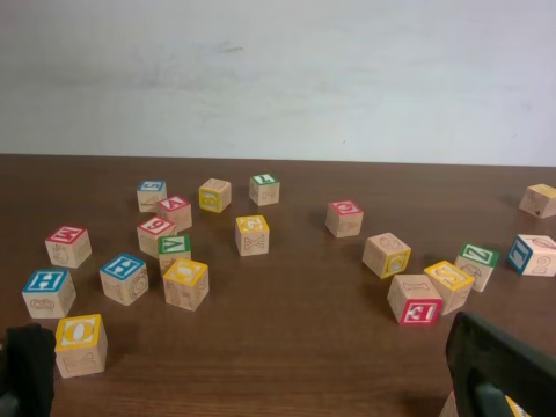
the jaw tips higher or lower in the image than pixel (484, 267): lower
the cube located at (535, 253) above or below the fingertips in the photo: above
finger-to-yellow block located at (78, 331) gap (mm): 218
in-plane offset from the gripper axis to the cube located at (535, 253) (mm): right by 289 / down by 126
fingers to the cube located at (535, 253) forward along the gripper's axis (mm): 237
